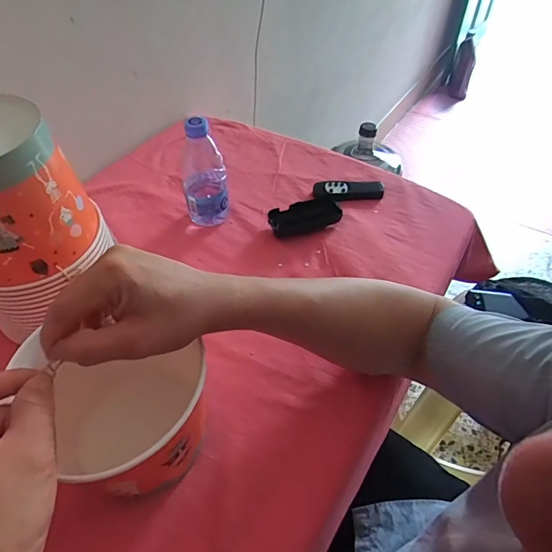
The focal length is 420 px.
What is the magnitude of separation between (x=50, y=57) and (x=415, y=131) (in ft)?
6.410

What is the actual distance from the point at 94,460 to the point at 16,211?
10.00 inches

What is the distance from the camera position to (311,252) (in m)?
0.615

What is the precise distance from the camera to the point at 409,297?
0.436 meters

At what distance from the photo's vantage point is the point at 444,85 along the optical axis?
7.529 feet

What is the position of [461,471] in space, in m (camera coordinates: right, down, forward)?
(0.416, 0.437, 0.952)

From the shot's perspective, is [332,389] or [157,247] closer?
[332,389]

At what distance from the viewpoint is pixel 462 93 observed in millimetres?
2337

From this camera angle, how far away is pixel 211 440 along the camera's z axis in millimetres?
443

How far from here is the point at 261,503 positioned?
42.6cm

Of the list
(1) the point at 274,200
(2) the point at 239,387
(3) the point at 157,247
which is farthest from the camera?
(1) the point at 274,200

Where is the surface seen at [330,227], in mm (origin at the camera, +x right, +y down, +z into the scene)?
(83, -73, 645)

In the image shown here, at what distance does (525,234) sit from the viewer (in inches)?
64.30

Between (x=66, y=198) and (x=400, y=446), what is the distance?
0.594m

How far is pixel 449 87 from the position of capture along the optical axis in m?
2.289

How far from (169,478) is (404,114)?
230.0cm

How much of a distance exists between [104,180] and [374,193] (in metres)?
0.456

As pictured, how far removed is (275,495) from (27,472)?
0.857 feet

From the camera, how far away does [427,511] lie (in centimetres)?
57.0

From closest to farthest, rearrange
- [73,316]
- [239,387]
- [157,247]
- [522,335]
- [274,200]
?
[73,316] → [522,335] → [239,387] → [157,247] → [274,200]

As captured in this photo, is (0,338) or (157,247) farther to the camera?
(157,247)

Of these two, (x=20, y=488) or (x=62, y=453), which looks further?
(x=62, y=453)

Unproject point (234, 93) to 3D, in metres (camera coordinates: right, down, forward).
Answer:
(-0.097, -0.425, 0.988)
